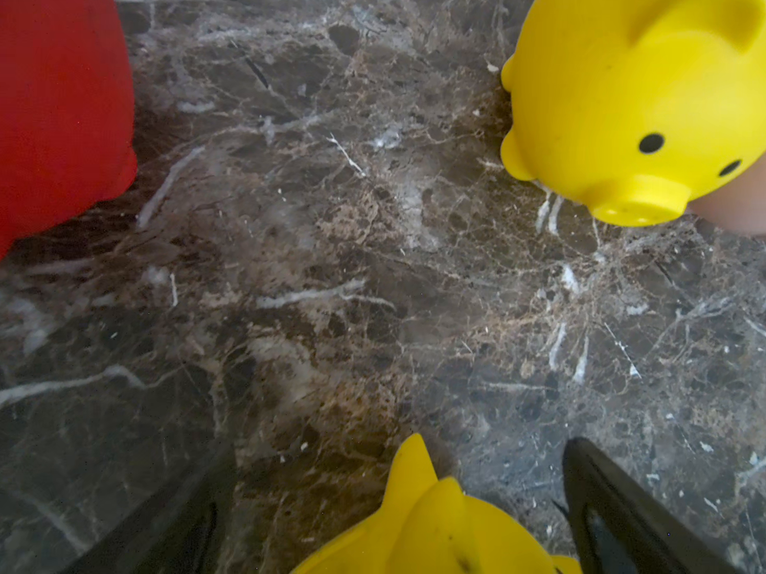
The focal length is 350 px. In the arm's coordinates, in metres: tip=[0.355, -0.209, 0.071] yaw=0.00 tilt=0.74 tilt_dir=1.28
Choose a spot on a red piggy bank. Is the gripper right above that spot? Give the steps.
Red piggy bank: at (15, 80)
Spot straight below the gripper: (361, 417)
Offset right in the picture: about -0.090 m
Offset up in the picture: about 0.081 m
Picture right, in the arm's axes = (cos(yaw), sin(yaw)) = (cos(0.00), sin(0.00)) = (1.000, 0.000)
Picture up, in the arm's axes = (-sin(yaw), cos(yaw)) = (0.000, 1.000)
Move = offset right * picture right + offset up * picture up = -0.090 * (1.000, 0.000) + 0.081 * (0.000, 1.000) = (-0.090, 0.081) m
Target = tip + move = (0.355, -0.209) + (-0.090, 0.081) = (0.265, -0.128) m
Distance to move = sqrt((-0.090)^2 + 0.081^2) = 0.121 m
Lined up (within 0.02 m)? 0.121 >= 0.02, so no
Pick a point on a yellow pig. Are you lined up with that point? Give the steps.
Yellow pig: at (664, 67)
Spot straight below the gripper: (361, 417)
Offset right in the picture: about 0.082 m
Offset up in the picture: about 0.109 m
Picture right, in the arm's axes = (cos(yaw), sin(yaw)) = (cos(0.00), sin(0.00)) = (1.000, 0.000)
Picture up, in the arm's axes = (-sin(yaw), cos(yaw)) = (0.000, 1.000)
Move = offset right * picture right + offset up * picture up = 0.082 * (1.000, 0.000) + 0.109 * (0.000, 1.000) = (0.082, 0.109) m
Target = tip + move = (0.355, -0.209) + (0.082, 0.109) = (0.437, -0.100) m
Distance to move = sqrt(0.082^2 + 0.109^2) = 0.136 m
Lined up (within 0.02 m)? 0.136 >= 0.02, so no
